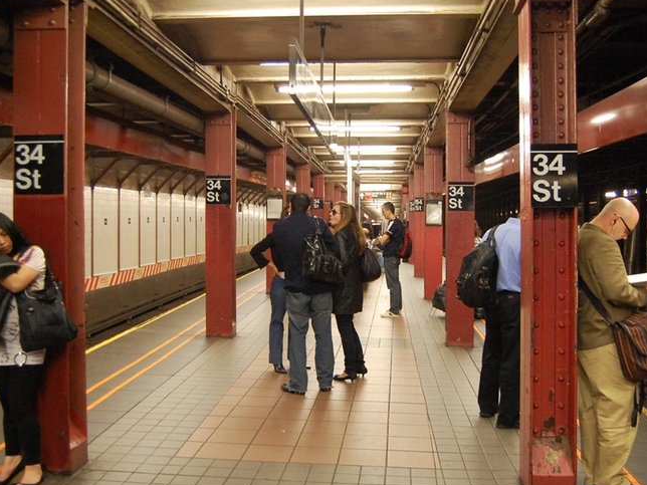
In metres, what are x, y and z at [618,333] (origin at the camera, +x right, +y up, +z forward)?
(1.73, -0.54, 3.41)

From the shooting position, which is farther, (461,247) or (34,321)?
(461,247)

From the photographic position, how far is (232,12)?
6187 millimetres

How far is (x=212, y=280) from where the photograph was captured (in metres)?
8.73

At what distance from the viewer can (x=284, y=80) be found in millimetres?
9206

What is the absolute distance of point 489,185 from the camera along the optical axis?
14877 mm

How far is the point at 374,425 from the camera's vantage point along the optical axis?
15.9ft

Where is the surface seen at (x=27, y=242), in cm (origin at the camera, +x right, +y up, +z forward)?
(-189, 0, 387)

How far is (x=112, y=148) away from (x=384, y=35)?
402 centimetres

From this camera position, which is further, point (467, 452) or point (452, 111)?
point (452, 111)

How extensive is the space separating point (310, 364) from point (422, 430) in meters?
2.47

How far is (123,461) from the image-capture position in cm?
417

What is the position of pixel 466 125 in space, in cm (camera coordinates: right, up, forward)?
(204, 168, 836)

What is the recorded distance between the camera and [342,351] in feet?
25.4

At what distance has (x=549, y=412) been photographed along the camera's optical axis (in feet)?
11.9

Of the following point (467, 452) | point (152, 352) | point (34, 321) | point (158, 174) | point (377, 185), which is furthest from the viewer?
point (377, 185)

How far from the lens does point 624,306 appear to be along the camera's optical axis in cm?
347

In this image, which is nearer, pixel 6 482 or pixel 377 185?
pixel 6 482

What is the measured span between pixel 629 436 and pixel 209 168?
22.3 ft

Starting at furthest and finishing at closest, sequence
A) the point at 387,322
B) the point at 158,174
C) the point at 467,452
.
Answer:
the point at 158,174
the point at 387,322
the point at 467,452

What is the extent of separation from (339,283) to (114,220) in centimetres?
672

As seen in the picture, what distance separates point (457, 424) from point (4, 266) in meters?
3.53

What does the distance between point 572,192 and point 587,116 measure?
7.11ft
